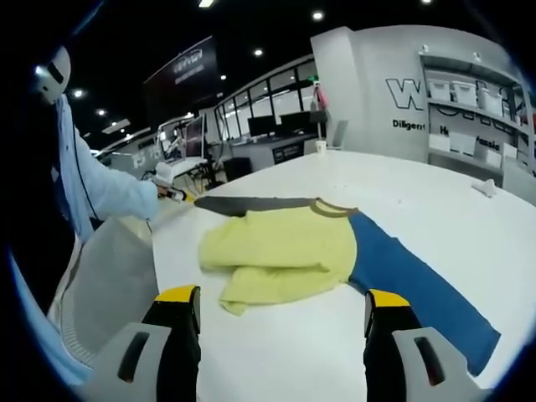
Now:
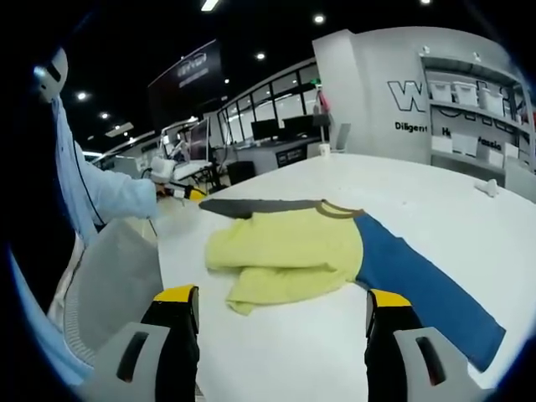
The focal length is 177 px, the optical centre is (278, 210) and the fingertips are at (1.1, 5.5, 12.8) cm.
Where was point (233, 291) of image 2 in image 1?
[226, 291]
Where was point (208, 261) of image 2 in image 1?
[201, 260]
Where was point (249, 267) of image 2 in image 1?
[243, 267]
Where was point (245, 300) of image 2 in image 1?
[238, 300]
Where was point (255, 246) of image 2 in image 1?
[249, 245]
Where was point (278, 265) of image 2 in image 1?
[272, 264]
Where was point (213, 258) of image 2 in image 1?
[207, 257]
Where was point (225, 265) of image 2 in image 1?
[219, 264]
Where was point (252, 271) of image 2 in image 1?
[245, 271]
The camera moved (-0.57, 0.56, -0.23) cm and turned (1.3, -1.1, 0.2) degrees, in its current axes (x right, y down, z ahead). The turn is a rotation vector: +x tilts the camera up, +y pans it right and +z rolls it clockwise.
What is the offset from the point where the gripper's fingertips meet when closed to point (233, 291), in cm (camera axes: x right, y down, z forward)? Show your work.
Match in image 1: (226, 291)
Lens distortion: too large to triangulate
Depth by eye ≈ 25.4 cm
Right of the camera ≈ -7.3 cm
Down from the camera ≈ 13.0 cm
Offset = (right, down, depth) − fingertips = (-7.3, 13.0, 25.4) − (1.1, 5.5, 12.8) = (-8.4, 7.5, 12.6) cm
Would closing now pinch that exact spot? no
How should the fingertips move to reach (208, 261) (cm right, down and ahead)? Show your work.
Match in image 1: (201, 260)
Lens distortion: small
With the camera's turn undone = (201, 260) rotated by (-1.3, 1.1, -0.2) degrees = (205, 264)
Parallax in x = 205 − 208 = -3 px, too small to triangulate
Depth by eye ≈ 31.4 cm
Right of the camera ≈ -13.7 cm
Down from the camera ≈ 9.9 cm
Offset = (right, down, depth) − fingertips = (-13.7, 9.9, 31.4) − (1.1, 5.5, 12.8) = (-14.8, 4.4, 18.6) cm
Would closing now pinch that exact spot? no
